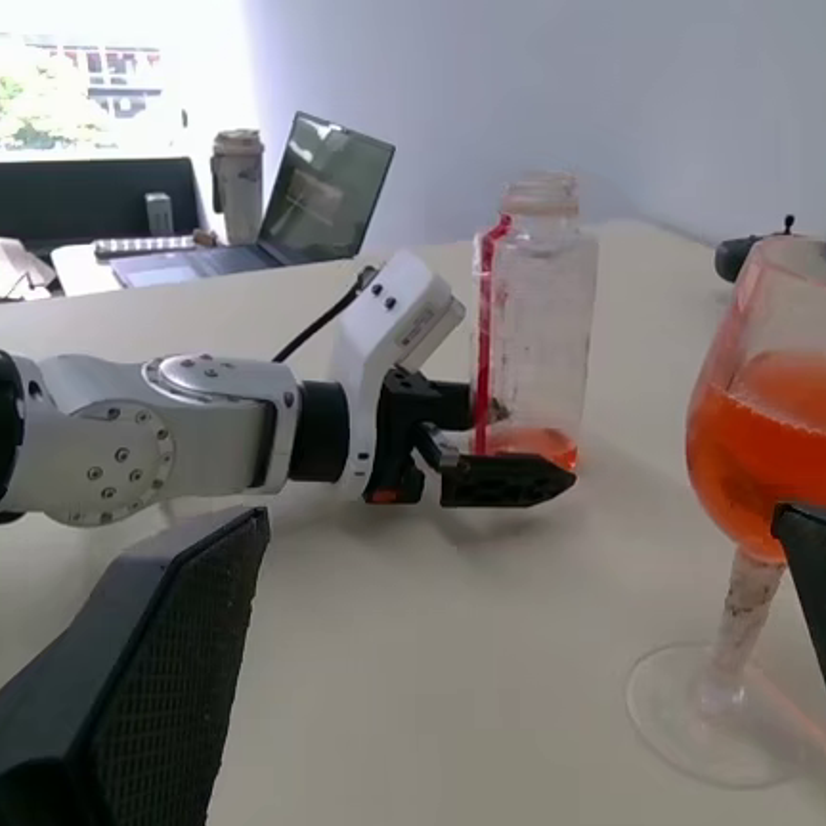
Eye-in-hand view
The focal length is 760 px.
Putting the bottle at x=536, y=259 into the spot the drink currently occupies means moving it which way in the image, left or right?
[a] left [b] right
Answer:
b
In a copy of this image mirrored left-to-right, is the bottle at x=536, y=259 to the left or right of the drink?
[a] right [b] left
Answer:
a
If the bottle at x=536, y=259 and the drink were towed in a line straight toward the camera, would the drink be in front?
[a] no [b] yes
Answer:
b
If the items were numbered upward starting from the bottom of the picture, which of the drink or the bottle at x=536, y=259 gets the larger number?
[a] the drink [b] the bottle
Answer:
b
